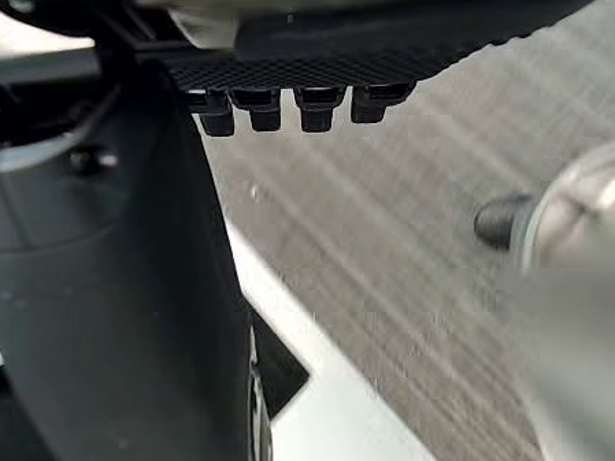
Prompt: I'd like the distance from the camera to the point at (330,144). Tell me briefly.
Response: The depth of the point at (330,144) is 62.2 centimetres.

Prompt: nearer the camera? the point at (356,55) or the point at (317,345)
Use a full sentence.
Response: Checking the point at (356,55) against the point at (317,345), the one with less depth is the point at (356,55).

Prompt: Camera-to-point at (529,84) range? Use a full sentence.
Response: In camera coordinates, the point at (529,84) has a depth of 53.3 centimetres.

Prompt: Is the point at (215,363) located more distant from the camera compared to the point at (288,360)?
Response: No

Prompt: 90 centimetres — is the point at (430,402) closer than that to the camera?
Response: Yes

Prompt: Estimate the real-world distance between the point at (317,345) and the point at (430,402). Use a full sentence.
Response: The point at (317,345) and the point at (430,402) are 16.7 centimetres apart.

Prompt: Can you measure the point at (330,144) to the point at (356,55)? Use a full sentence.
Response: The Euclidean distance from the point at (330,144) to the point at (356,55) measures 56.1 centimetres.

